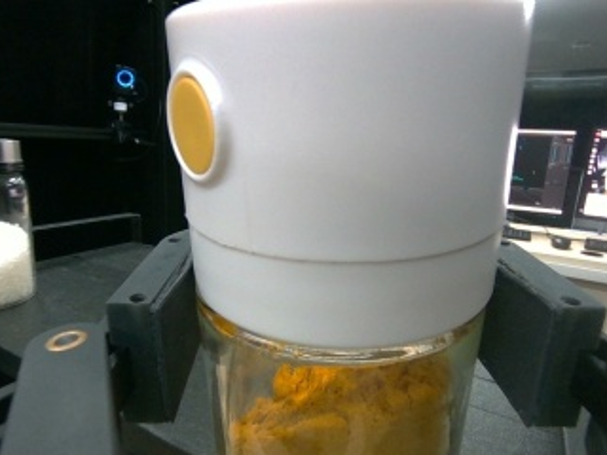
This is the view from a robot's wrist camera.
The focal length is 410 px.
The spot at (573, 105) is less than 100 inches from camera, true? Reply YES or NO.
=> NO.
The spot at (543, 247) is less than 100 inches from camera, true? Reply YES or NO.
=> YES.
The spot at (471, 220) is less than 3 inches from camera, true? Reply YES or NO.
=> YES.
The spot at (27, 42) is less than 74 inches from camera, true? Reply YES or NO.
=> YES.
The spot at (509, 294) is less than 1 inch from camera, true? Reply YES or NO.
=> NO.
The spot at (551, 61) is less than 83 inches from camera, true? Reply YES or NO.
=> NO.
